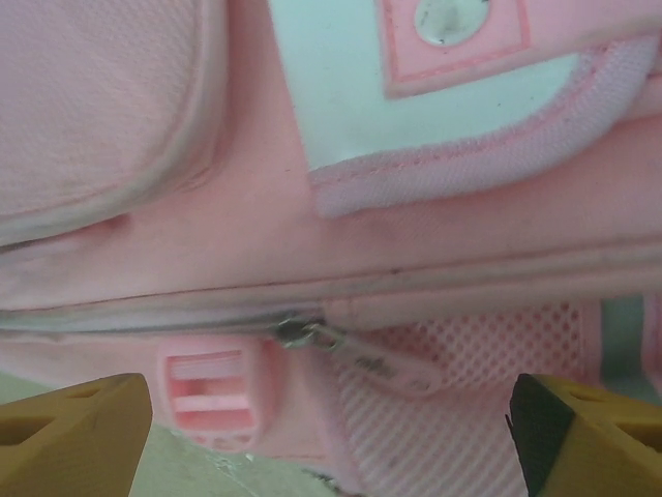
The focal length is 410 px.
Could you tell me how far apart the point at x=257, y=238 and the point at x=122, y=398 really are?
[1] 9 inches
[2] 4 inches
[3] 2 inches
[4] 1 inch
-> [3] 2 inches
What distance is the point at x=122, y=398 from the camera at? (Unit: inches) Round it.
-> 3 inches.
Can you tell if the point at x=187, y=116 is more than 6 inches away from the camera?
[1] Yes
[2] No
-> [2] No
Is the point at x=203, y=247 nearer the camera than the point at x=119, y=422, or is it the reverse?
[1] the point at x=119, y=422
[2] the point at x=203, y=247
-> [1] the point at x=119, y=422
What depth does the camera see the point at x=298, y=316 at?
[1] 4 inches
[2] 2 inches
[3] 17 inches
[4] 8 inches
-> [1] 4 inches
